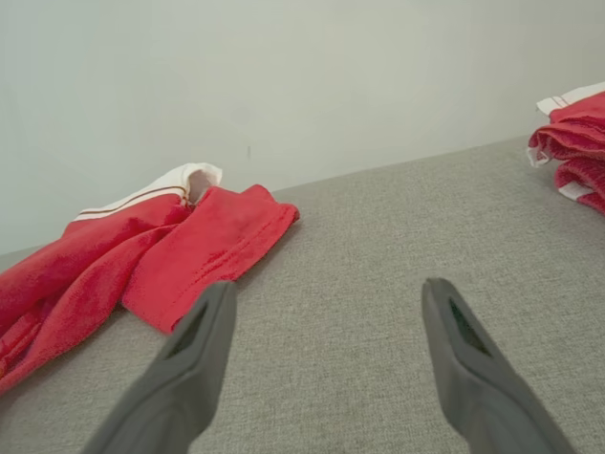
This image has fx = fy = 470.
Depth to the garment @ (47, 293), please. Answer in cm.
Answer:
30.3 cm
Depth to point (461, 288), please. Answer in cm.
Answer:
24.7 cm
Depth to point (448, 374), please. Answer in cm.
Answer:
8.5 cm
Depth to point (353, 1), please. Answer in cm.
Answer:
53.7 cm
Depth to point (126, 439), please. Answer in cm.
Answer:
6.8 cm
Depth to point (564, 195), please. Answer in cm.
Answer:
30.4 cm
